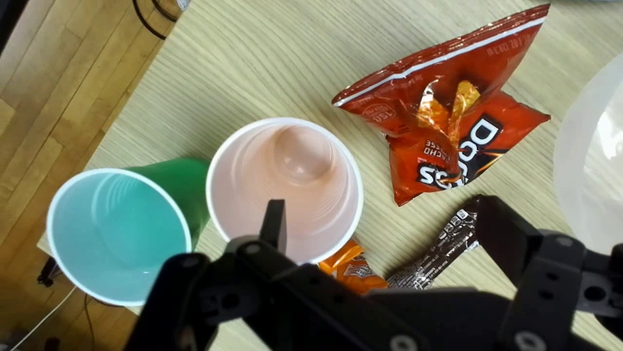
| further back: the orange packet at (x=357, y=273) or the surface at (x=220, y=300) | the orange packet at (x=357, y=273) |
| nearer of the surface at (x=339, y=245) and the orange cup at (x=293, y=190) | the surface at (x=339, y=245) |
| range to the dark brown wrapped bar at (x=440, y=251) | 0.326 m |
